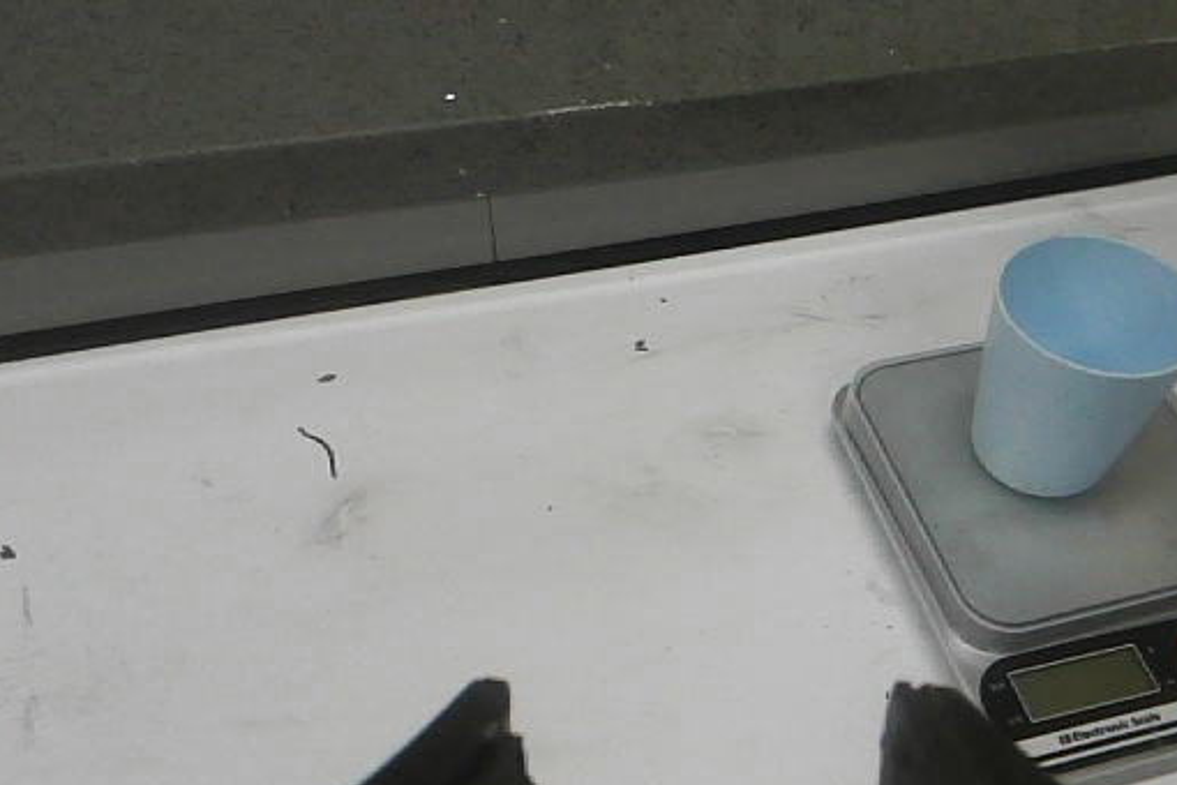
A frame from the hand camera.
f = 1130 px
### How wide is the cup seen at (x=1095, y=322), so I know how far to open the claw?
7.1 centimetres

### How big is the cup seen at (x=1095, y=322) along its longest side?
9.9 centimetres

